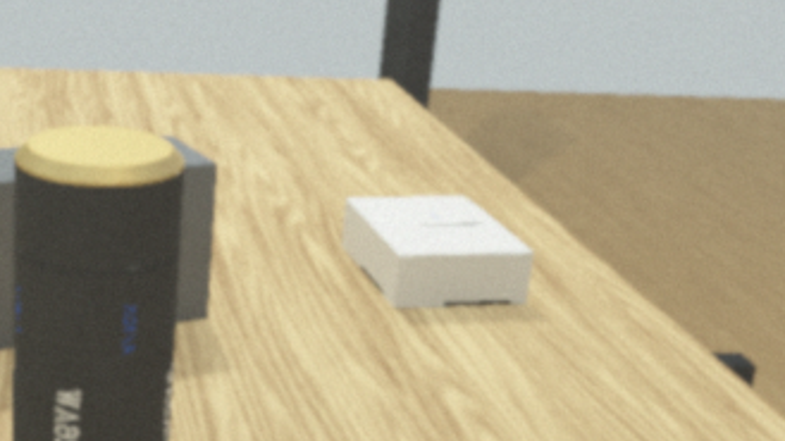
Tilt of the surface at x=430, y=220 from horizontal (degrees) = 0
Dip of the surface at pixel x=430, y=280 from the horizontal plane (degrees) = 90
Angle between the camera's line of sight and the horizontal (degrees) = 18
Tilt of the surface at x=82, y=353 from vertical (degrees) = 0
